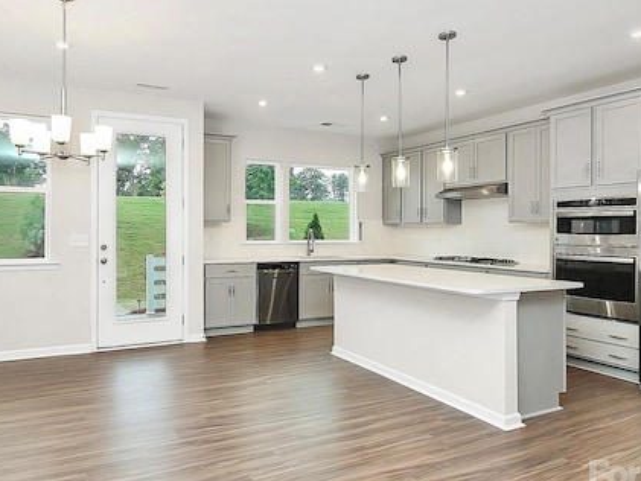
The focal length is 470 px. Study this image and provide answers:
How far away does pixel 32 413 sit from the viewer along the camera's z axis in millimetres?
3123

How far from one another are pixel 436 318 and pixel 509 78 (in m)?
2.53

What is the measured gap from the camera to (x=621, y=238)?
449 cm

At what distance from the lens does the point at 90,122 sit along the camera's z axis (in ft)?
15.2

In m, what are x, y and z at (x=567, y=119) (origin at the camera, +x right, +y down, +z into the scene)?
(2.36, -1.19, 4.92)

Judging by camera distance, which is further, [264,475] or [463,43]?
[463,43]

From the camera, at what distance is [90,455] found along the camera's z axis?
259cm

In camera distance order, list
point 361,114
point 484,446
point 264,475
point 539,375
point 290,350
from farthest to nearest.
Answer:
point 361,114 → point 290,350 → point 539,375 → point 484,446 → point 264,475

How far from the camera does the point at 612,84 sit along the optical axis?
199 inches

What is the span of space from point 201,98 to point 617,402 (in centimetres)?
467

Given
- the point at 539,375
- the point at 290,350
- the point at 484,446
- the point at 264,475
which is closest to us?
the point at 264,475

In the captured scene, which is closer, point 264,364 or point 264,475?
point 264,475

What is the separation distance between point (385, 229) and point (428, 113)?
2179 millimetres

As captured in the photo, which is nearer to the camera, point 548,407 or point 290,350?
point 548,407

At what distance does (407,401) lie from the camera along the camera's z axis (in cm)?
373

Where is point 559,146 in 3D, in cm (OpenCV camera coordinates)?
(232, -93, 499)

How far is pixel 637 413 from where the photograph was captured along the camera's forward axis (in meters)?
3.70

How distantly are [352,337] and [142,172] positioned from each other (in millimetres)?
2841

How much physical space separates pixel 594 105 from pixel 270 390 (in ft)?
12.8

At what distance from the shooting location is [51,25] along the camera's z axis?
10.2ft

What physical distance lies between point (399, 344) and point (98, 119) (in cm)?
373

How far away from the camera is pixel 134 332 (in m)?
4.99

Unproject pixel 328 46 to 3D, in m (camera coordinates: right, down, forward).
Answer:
(0.05, -1.55, 3.77)
